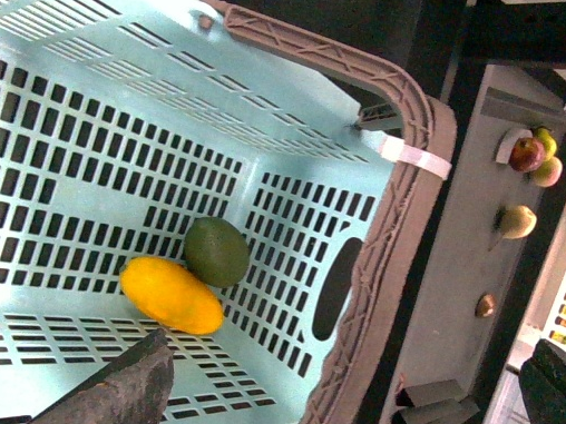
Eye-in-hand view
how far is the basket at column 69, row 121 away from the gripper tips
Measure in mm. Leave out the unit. 358
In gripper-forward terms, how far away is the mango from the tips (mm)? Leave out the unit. 269
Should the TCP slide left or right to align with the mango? left
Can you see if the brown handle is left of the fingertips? no
